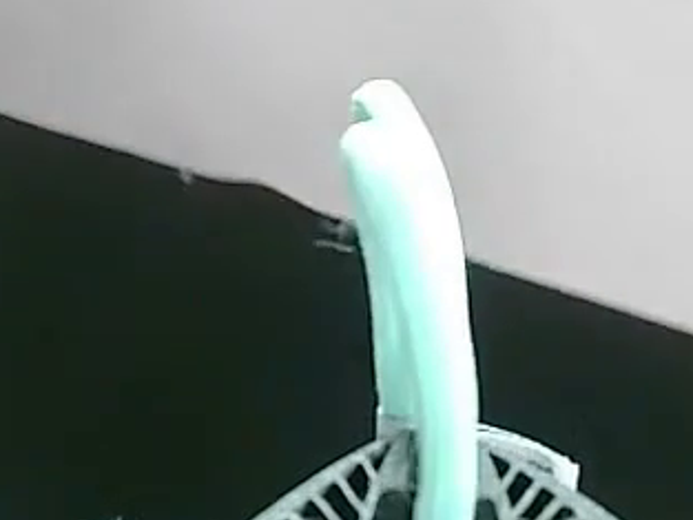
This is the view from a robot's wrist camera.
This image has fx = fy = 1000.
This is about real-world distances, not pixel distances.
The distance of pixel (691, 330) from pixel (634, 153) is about 4.5 in.
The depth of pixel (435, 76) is 18.1 in.
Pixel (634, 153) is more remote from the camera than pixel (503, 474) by 12.4 in.
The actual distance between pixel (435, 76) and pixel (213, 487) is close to 8.9 in.
